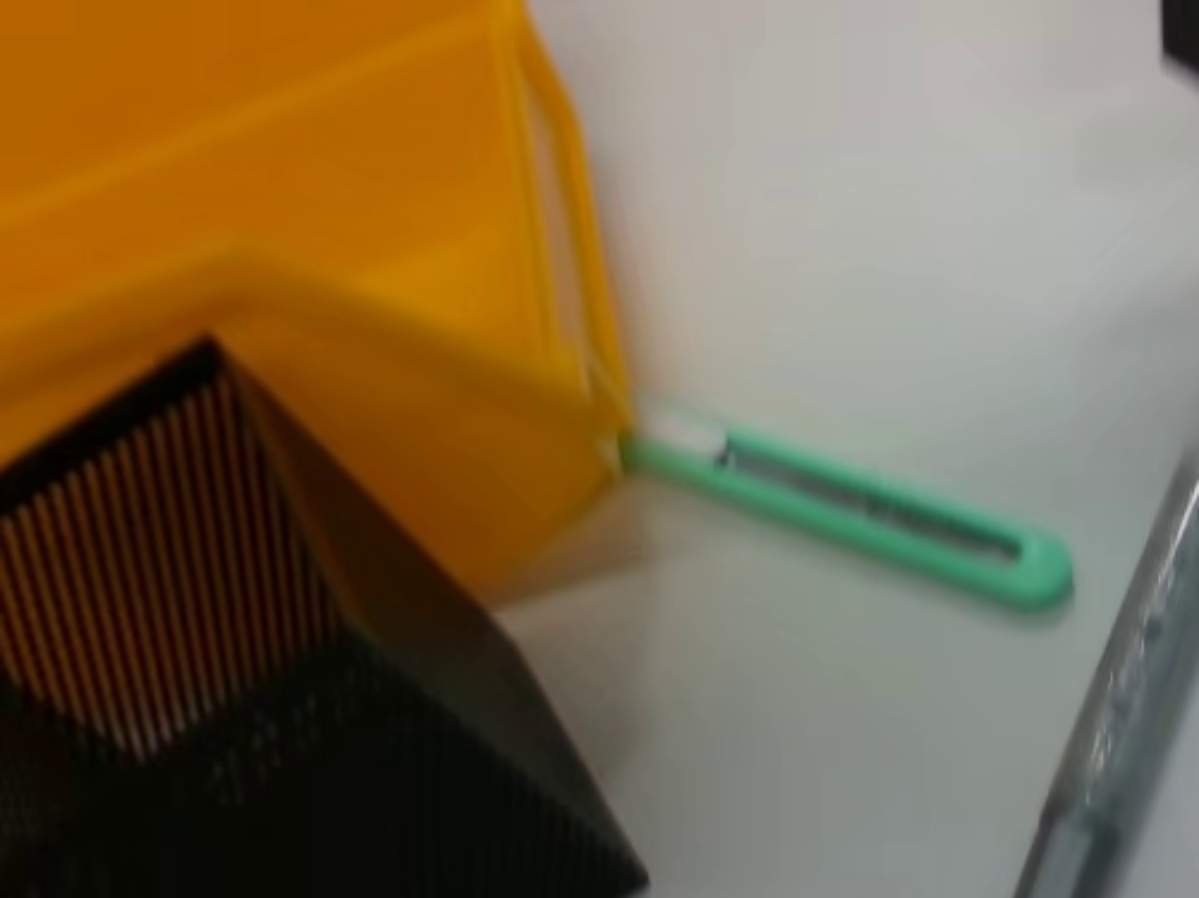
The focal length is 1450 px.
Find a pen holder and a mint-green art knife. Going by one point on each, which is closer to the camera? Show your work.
Pen holder: at (305, 812), depth ≈ 21.5 cm
Mint-green art knife: at (1008, 563), depth ≈ 28.6 cm
Compare the depths: 21.5 < 28.6
Closer: pen holder
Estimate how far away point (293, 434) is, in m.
0.242
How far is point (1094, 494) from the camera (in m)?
0.294
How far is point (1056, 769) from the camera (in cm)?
25.8
